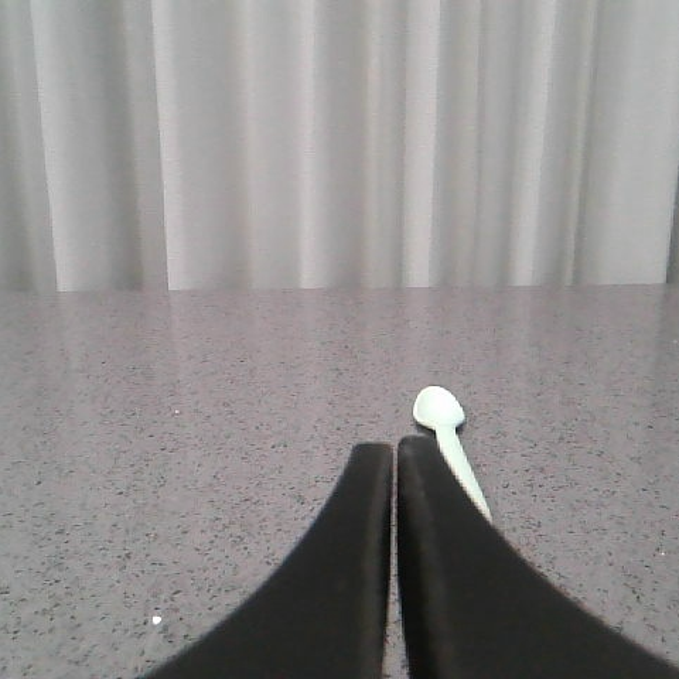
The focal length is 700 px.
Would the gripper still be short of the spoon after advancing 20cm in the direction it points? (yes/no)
Yes.
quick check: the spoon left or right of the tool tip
right
